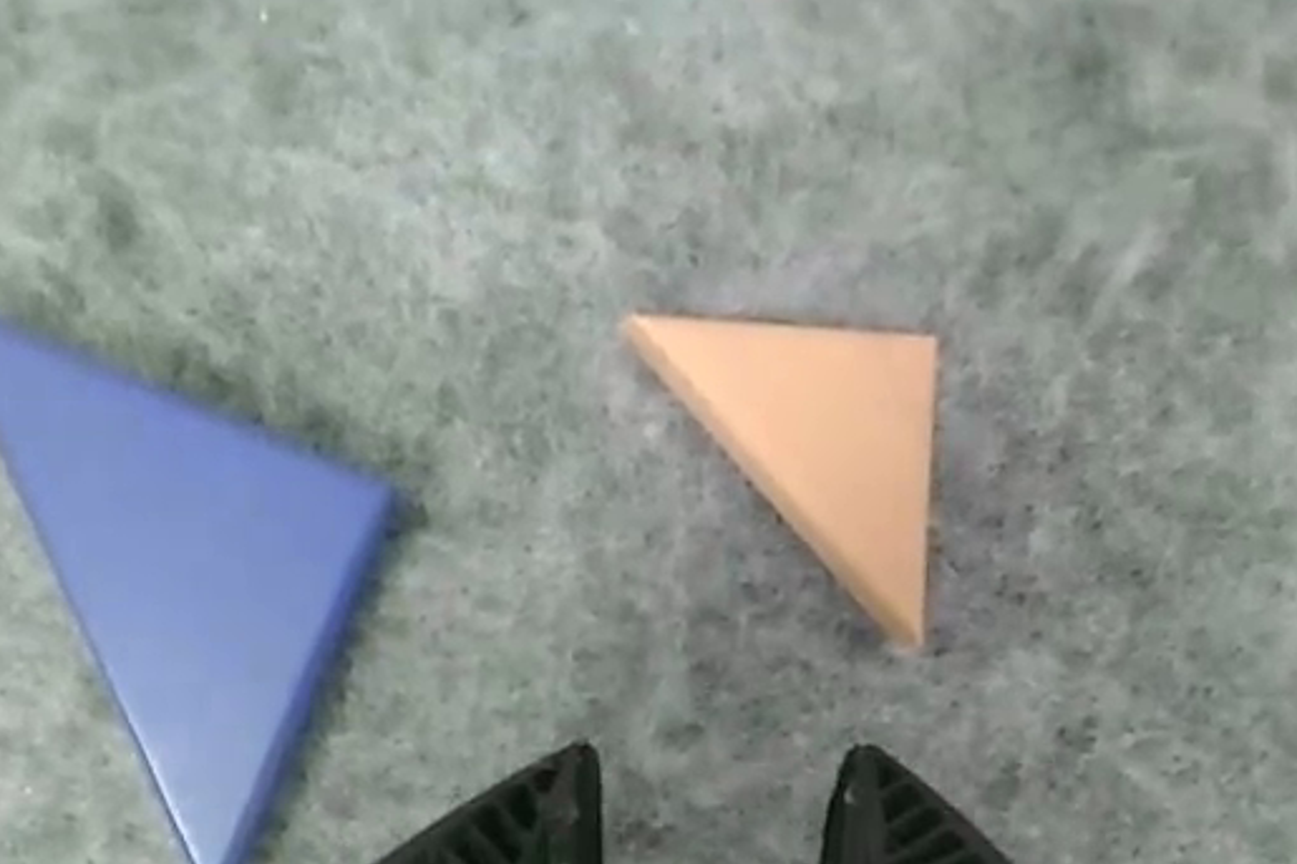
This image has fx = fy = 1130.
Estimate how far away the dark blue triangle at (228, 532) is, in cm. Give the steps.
Physical span: about 3.1 cm
Edges: (71, 606), (361, 471)
Span in pixels = sqrt((361 - 71)^2 + (606 - 471)^2) = 320 px
Distance = focal length * physical span / span in pixels = 1130 * 3.1 / 320 = 10.9 cm
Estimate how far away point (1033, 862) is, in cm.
13.7
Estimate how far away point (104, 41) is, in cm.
12.0
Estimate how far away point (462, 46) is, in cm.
12.5
